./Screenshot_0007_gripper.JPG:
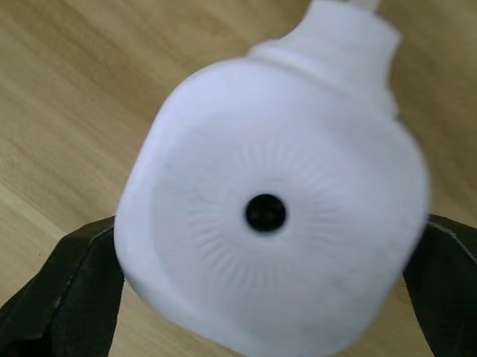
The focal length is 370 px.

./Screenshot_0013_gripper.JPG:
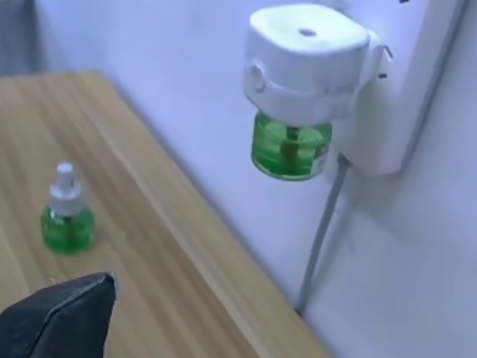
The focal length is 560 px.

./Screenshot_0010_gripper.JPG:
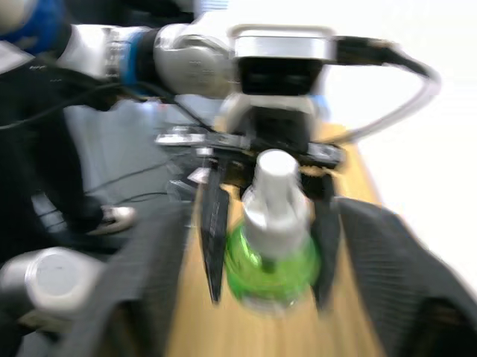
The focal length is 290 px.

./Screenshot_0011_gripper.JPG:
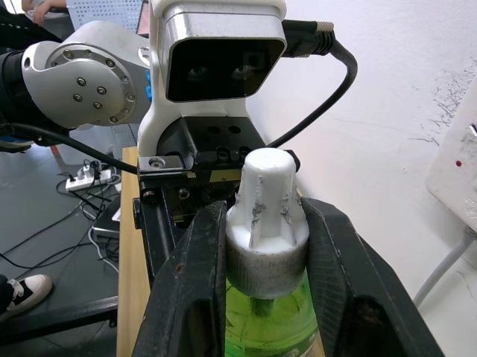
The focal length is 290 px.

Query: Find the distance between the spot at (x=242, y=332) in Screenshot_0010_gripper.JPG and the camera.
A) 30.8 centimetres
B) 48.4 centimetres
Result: A) 30.8 centimetres
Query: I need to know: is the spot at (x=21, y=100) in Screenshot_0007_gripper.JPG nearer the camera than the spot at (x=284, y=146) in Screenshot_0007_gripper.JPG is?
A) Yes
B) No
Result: B) No
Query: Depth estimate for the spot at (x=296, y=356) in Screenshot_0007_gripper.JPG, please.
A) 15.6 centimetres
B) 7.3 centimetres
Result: B) 7.3 centimetres
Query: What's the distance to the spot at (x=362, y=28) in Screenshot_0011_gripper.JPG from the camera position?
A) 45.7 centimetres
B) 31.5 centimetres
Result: B) 31.5 centimetres
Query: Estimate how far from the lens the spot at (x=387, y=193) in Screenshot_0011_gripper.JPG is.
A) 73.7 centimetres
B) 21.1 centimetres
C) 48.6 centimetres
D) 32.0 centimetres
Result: D) 32.0 centimetres
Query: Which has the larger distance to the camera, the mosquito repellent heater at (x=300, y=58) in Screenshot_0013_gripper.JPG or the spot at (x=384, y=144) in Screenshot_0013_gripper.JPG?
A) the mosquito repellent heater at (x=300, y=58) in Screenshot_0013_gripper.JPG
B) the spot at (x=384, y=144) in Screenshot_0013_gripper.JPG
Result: B) the spot at (x=384, y=144) in Screenshot_0013_gripper.JPG
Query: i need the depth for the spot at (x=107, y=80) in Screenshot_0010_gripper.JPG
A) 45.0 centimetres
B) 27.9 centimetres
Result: B) 27.9 centimetres
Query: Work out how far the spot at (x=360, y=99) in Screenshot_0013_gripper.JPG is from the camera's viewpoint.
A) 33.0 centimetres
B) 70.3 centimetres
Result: A) 33.0 centimetres
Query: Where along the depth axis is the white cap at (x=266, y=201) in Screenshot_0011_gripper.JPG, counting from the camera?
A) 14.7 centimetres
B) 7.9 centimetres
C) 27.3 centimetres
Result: B) 7.9 centimetres
